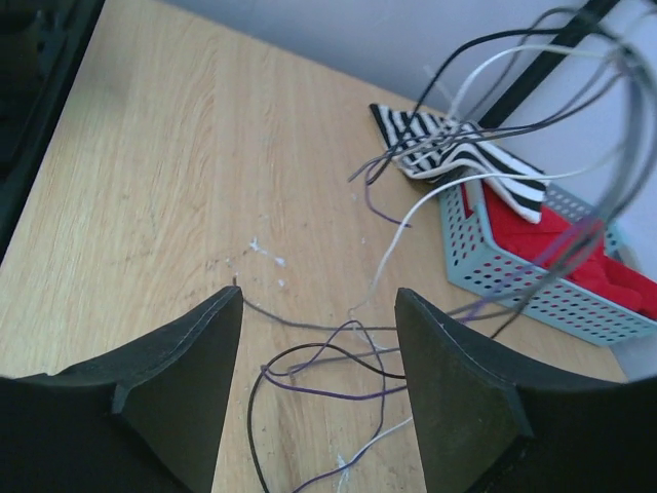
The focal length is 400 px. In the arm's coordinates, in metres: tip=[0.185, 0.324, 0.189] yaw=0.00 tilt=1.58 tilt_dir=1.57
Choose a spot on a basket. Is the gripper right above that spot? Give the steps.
Basket: at (479, 266)
Where the gripper would land: (210, 430)
Error right in the picture: about 0.252 m
Error up in the picture: about 0.191 m
Picture right, in the arm's axes = (cos(yaw), sin(yaw)) = (cos(0.00), sin(0.00)) = (1.000, 0.000)
Picture up, in the arm's axes = (-sin(yaw), cos(yaw)) = (0.000, 1.000)
Move = error right * picture right + error up * picture up = 0.252 * (1.000, 0.000) + 0.191 * (0.000, 1.000) = (0.252, 0.191) m
Goal = tip + move = (0.185, 0.324) + (0.252, 0.191) = (0.437, 0.515) m
Length of the move = sqrt(0.252^2 + 0.191^2) = 0.316 m
Lined up (within 0.02 m)? 0.316 >= 0.02, so no
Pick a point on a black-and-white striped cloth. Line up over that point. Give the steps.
Black-and-white striped cloth: at (450, 163)
Where the gripper would land: (210, 430)
Error right in the picture: about 0.223 m
Error up in the picture: about 0.327 m
Picture right, in the arm's axes = (cos(yaw), sin(yaw)) = (cos(0.00), sin(0.00)) = (1.000, 0.000)
Picture up, in the arm's axes = (-sin(yaw), cos(yaw)) = (0.000, 1.000)
Move = error right * picture right + error up * picture up = 0.223 * (1.000, 0.000) + 0.327 * (0.000, 1.000) = (0.223, 0.327) m
Goal = tip + move = (0.185, 0.324) + (0.223, 0.327) = (0.408, 0.651) m
Length of the move = sqrt(0.223^2 + 0.327^2) = 0.396 m
Lined up to begin with (within 0.02 m)? 0.396 >= 0.02, so no
